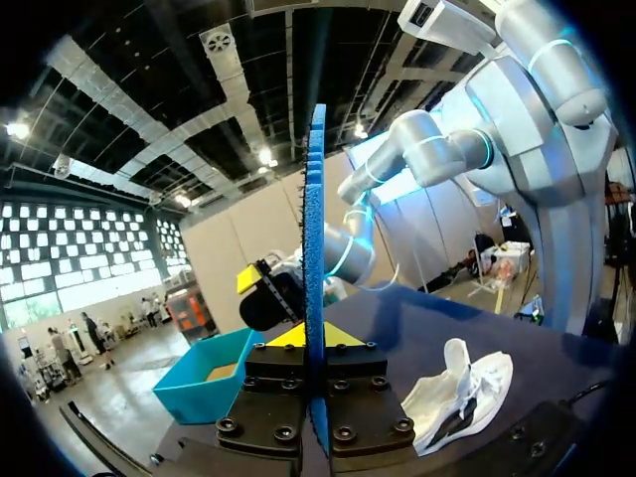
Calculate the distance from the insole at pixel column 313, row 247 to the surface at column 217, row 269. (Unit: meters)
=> From the insole at pixel column 313, row 247 to the surface at column 217, row 269 it is 2.71 m.
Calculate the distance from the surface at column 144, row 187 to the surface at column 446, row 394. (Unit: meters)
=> From the surface at column 144, row 187 to the surface at column 446, row 394 it is 7.10 m.
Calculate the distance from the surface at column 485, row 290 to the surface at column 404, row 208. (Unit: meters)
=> From the surface at column 485, row 290 to the surface at column 404, row 208 it is 1.32 m.
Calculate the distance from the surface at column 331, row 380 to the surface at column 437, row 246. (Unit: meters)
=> From the surface at column 331, row 380 to the surface at column 437, row 246 it is 2.70 m.
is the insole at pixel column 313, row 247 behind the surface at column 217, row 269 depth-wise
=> no
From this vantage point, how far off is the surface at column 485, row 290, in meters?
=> From the viewpoint of this photo, the surface at column 485, row 290 is 1.60 m away.
